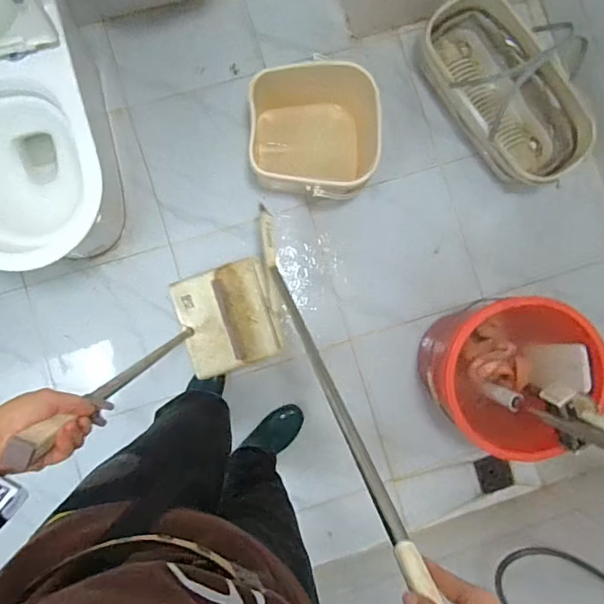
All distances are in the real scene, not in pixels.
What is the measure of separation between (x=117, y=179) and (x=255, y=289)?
481mm

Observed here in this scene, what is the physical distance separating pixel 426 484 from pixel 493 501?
20.2 centimetres

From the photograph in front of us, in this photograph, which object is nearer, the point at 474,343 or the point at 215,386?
the point at 474,343

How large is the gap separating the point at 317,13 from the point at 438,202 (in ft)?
2.230

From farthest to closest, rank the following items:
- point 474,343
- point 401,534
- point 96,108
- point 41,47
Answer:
point 96,108
point 474,343
point 41,47
point 401,534

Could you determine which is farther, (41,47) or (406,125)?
(406,125)

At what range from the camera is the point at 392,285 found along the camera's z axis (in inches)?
52.99

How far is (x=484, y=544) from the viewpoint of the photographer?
1260mm

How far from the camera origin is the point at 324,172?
131.8 centimetres

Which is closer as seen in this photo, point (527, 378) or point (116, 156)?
point (527, 378)

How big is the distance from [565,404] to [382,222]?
0.634 metres

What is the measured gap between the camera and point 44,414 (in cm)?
46.1

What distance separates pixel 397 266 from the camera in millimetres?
1341

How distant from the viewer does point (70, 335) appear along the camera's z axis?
49.90 inches

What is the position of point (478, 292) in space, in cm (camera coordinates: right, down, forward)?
(49.3, -2.9, 135.1)

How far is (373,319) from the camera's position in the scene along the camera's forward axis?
134.4 cm

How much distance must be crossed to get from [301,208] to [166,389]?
2.042 feet

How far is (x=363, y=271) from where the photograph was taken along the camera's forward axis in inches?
52.63

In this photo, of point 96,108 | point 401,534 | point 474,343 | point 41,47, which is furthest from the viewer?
point 96,108

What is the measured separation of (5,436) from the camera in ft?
1.401

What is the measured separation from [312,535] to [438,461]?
39.7cm

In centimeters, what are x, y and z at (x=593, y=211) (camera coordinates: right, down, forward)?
(86.7, -27.2, 143.4)

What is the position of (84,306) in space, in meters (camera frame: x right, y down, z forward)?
(-0.591, 0.009, 1.260)
